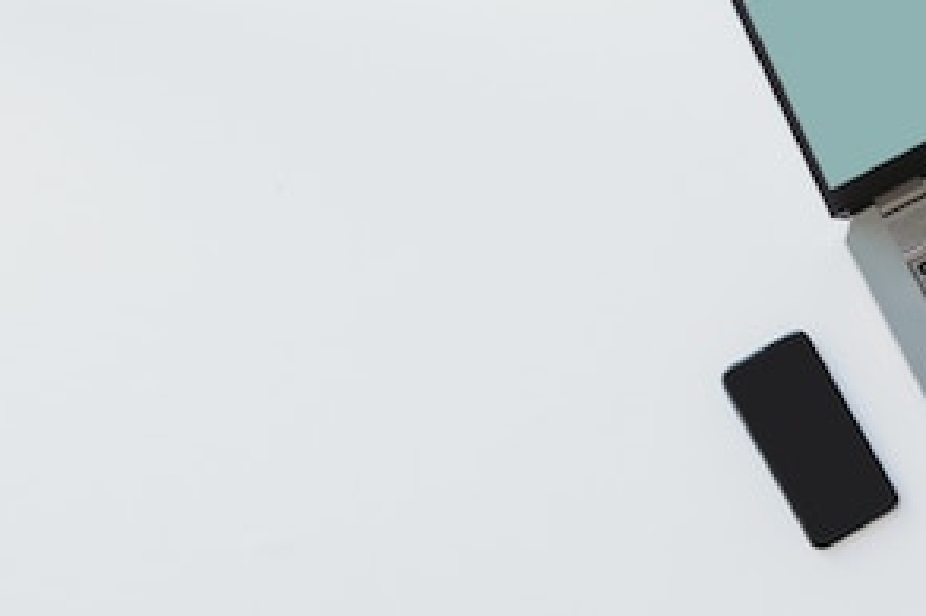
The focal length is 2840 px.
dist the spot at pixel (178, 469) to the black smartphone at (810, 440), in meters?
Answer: 0.432 meters
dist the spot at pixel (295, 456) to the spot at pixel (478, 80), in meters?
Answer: 0.285 meters
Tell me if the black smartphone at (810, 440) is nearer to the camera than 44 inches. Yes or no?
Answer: No
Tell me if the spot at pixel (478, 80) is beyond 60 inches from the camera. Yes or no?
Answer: Yes
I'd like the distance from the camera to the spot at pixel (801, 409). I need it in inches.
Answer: 74.7 inches
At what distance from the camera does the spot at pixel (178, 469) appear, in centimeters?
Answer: 193.0 centimeters
